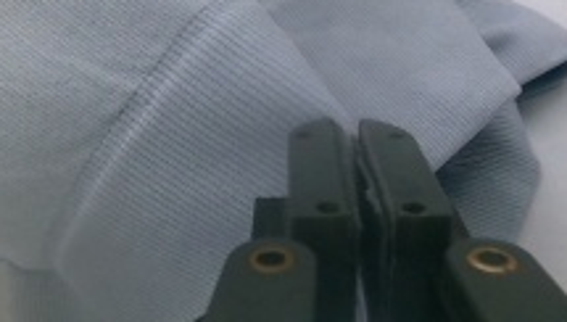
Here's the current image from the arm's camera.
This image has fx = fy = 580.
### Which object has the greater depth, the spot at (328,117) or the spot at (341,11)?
The spot at (341,11)

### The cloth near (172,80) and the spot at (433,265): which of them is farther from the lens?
The cloth near (172,80)

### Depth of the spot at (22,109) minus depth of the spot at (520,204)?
-6.3 centimeters

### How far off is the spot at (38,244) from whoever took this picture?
11.4 centimeters

